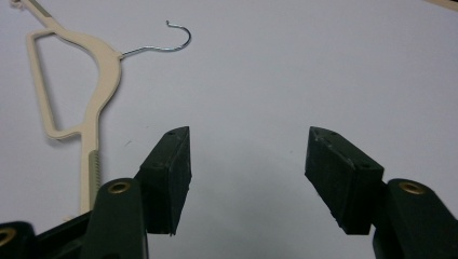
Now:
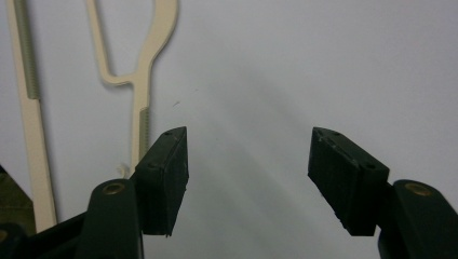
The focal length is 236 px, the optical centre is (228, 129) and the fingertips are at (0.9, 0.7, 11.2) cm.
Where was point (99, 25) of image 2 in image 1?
[46, 94]
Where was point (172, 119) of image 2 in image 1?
[125, 157]
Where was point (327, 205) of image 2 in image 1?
[323, 206]
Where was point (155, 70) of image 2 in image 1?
[103, 119]
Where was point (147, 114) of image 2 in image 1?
[97, 156]
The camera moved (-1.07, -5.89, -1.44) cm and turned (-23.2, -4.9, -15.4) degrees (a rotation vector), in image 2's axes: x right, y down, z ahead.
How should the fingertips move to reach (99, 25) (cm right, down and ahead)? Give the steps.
In image 1: (46, 94)
Lens distortion: small
Without the rotation = (46, 94) rotated by (23.2, 4.9, 15.4) degrees = (75, -64)
Shift in y = -64 − 25 = -89 px
Pixels from centre = -64 − 129 = -193 px
Depth = (focal length × move down − pixels from centre × move ahead) / shift = (236 × (-5.89) − (-193) × (-1.44)) / (-89) = (-1390.04 − 277.92) / (-89) = -1667.96 / (-89) = 18.7 cm
Right of the camera = (x − centre x) × depth / focal length = (99 − 228) × 18.7 / 236 = -10.2 cm
Down from the camera = (y − centre y) × depth / focal length = (25 − 129) × 18.7 / 236 = -8.2 cm
From the fingertips = (right, down, depth) − fingertips = (-10.2, -8.2, 18.7) − (0.9, 0.7, 11.2) = (-11.1, -8.9, 7.5) cm
Between the fingers? no
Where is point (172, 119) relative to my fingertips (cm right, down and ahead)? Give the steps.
In image 1: (125, 157)
Lens distortion: small
Without the rotation = (125, 157) rotated by (23.2, 4.9, 15.4) degrees = (152, 34)
Shift in y = 34 − 119 = -85 px
Pixels from centre = 34 − 129 = -95 px
Depth = (focal length × move down − pixels from centre × move ahead) / shift = (236 × (-5.89) − (-95) × (-1.44)) / (-85) = (-1390.04 − 136.8) / (-85) = -1526.84 / (-85) = 18.0 cm
Right of the camera = (x − centre x) × depth / focal length = (172 − 228) × 18.0 / 236 = -4.3 cm
Down from the camera = (y − centre y) × depth / focal length = (119 − 129) × 18.0 / 236 = -0.8 cm
From the fingertips = (right, down, depth) − fingertips = (-4.3, -0.8, 18.0) − (0.9, 0.7, 11.2) = (-5.2, -1.5, 6.8) cm
Between the fingers? no
